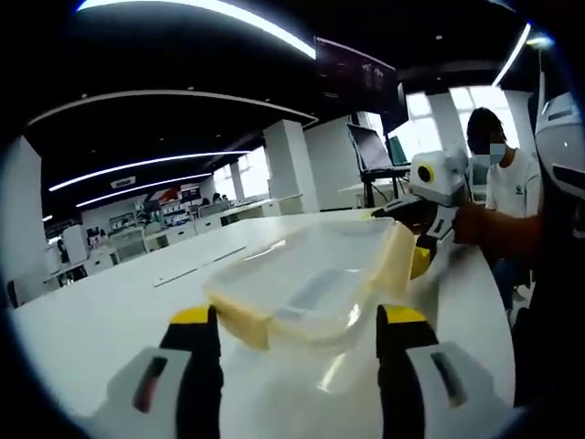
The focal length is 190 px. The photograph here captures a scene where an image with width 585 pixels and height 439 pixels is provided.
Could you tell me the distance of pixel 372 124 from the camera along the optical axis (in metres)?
4.07

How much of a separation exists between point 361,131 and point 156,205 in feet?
19.70

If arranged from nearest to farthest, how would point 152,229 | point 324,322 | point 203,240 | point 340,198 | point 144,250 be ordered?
point 324,322
point 203,240
point 144,250
point 152,229
point 340,198

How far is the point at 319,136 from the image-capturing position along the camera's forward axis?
4.98 m

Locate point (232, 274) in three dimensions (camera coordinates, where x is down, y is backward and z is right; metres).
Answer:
(0.054, -0.171, -0.062)

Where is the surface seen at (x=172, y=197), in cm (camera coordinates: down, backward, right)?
(-68.5, -520.6, -399.6)

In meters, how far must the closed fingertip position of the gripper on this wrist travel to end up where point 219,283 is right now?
0.07

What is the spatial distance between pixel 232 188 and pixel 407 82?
5.70 m

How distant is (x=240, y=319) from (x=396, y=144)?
1722mm

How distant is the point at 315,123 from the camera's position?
4959mm

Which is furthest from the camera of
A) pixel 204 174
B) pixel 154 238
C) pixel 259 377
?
pixel 204 174

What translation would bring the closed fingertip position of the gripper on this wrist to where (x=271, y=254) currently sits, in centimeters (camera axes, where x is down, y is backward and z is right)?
(-0.8, -10.0, -2.9)

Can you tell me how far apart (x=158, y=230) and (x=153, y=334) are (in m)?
2.96

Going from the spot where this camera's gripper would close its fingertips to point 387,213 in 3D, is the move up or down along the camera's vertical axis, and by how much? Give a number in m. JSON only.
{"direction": "up", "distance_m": 0.058}

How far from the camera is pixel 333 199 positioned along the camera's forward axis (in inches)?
201.35

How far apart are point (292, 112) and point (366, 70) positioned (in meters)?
3.69

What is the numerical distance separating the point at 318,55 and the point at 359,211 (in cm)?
71.5

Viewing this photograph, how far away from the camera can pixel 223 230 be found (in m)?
1.02

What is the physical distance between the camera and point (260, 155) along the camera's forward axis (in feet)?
18.14

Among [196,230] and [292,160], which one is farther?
[292,160]

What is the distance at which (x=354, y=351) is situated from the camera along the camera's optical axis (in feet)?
0.42

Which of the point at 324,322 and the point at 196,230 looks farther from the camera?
the point at 196,230

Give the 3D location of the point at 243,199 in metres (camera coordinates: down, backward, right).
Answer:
(-0.586, -5.863, -1.682)

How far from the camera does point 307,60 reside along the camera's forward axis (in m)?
2.31

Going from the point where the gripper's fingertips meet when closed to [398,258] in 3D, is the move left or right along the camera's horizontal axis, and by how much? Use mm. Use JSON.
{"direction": "right", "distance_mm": 77}

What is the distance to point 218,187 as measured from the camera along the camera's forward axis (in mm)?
5804

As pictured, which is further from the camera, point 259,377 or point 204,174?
point 204,174
